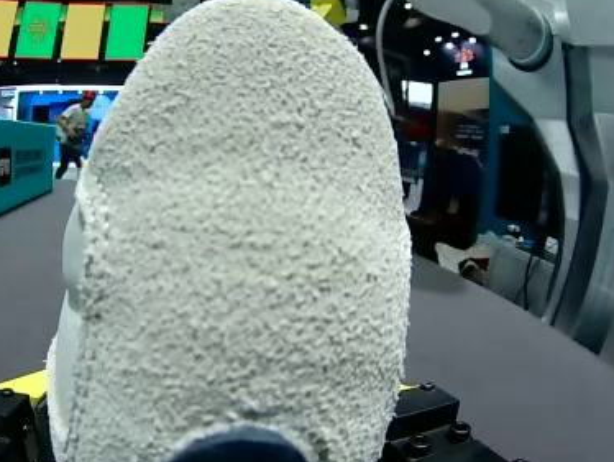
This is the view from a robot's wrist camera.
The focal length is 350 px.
<question>Under 4 centimetres from the camera, the spot at pixel (342, 180)?</question>
<answer>No</answer>
<question>What is the distance between the camera and the spot at pixel (412, 332)? Roughly is fine.</question>
<answer>The distance between the camera and the spot at pixel (412, 332) comes out to 25 centimetres.</answer>
<question>Work out whether the spot at pixel (46, 262) or the spot at pixel (9, 157) is the more distant one.</question>
<answer>Of the spot at pixel (46, 262) and the spot at pixel (9, 157), the one with the larger depth is the spot at pixel (9, 157).</answer>
<question>Depth to the spot at pixel (258, 127), please. Roughly is fine.</question>
<answer>The spot at pixel (258, 127) lies at roughly 5 centimetres from the camera.</answer>
<question>what's the real distance the spot at pixel (412, 332) to the spot at pixel (258, 127)
Roughly is fine.</question>
<answer>A straight line from the spot at pixel (412, 332) to the spot at pixel (258, 127) would be 23 centimetres long.</answer>
<question>Has the spot at pixel (59, 50) got more than 200 centimetres of space between it and the camera?</question>
<answer>Yes</answer>
<question>Judging from the image, how far is the spot at pixel (22, 275) from the spot at pixel (9, 157)? Roughly is fine.</question>
<answer>The vector from the spot at pixel (22, 275) to the spot at pixel (9, 157) has a length of 29 centimetres.</answer>
